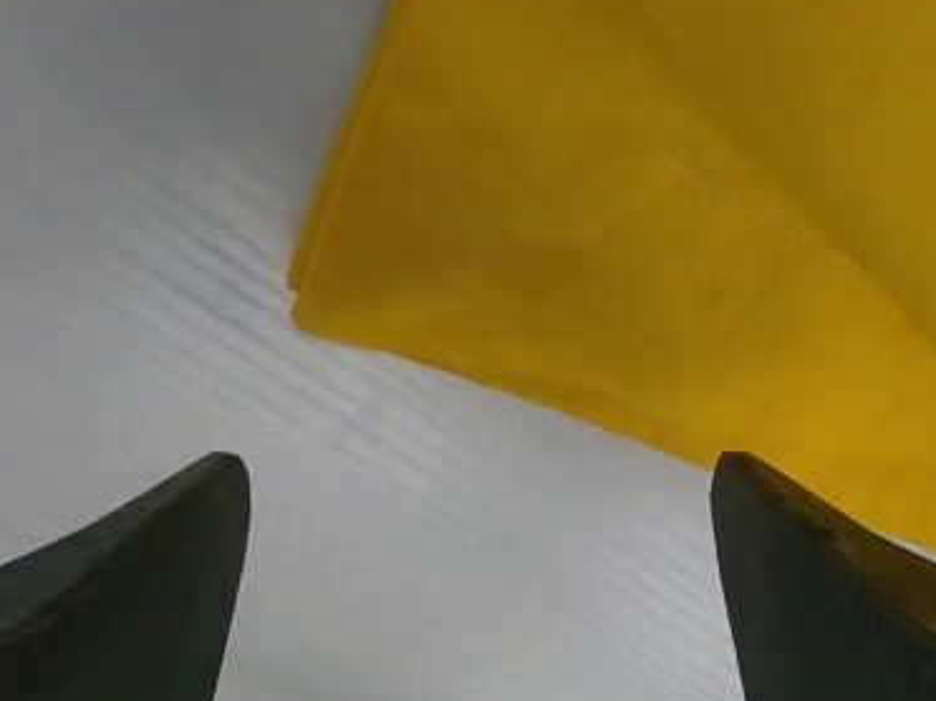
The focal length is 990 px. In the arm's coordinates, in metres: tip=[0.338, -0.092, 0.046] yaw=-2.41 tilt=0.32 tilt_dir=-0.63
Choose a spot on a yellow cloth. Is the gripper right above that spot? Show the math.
Yellow cloth: pixel (831, 117)
Where the gripper would land: (488, 379)
Offset right in the image ≈ 0.048 m
Offset up in the image ≈ 0.049 m
Image right, in the arm's axes = (cos(yaw), sin(yaw)) = (cos(-2.41), sin(-2.41)) = (-0.744, -0.668)
Image up, in the arm's axes = (-sin(yaw), cos(yaw)) = (0.668, -0.744)
Move = offset right · image right + offset up · image up = 0.048 · (-0.744, -0.668) + 0.049 · (0.668, -0.744) = (-0.003, -0.069) m
Goal = tip + move = (0.338, -0.092) + (-0.003, -0.069) = (0.335, -0.161) m
Length of the move = √((-0.003)² + (-0.069)²) = 0.069 m
Lined up (within 0.02 m)? 0.069 ≥ 0.02, so no
